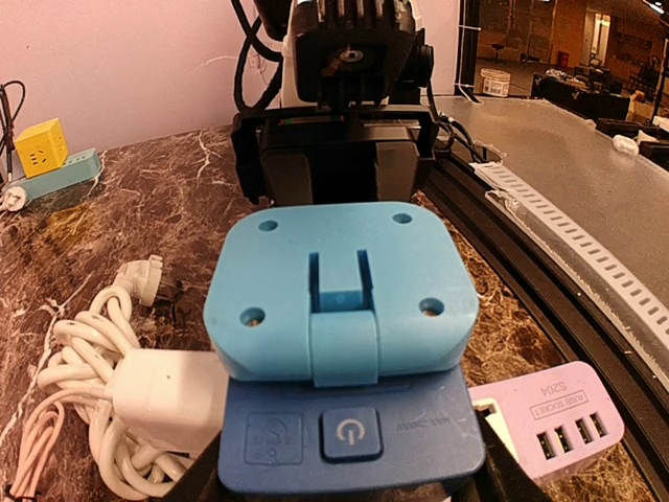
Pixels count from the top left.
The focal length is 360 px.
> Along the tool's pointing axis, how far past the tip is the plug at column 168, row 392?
0.3 inches
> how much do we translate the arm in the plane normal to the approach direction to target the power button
0.1 inches to the right / 1.0 inches up
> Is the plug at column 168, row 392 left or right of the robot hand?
left
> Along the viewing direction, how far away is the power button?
2.7 inches
